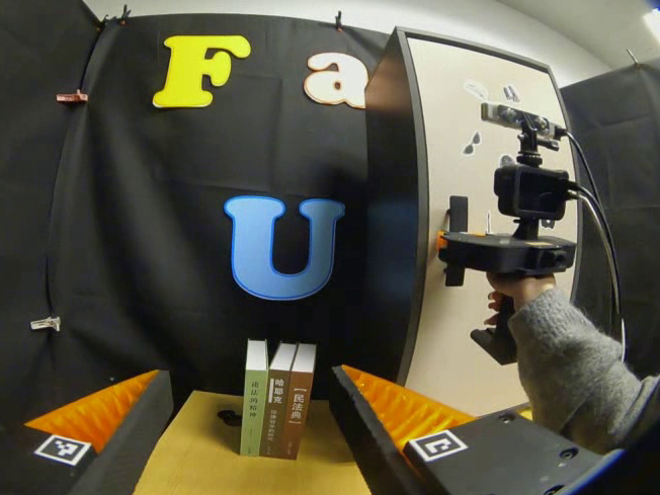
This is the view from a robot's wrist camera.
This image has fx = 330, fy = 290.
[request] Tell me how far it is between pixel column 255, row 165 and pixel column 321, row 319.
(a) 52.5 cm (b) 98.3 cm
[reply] a
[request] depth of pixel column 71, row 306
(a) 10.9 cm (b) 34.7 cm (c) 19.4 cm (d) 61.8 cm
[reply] d
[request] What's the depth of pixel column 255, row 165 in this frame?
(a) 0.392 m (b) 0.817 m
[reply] b
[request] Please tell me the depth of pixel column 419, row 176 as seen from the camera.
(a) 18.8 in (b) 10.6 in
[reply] a
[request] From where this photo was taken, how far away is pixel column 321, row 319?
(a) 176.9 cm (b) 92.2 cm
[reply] b
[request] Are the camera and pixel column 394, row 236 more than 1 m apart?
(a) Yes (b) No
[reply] b
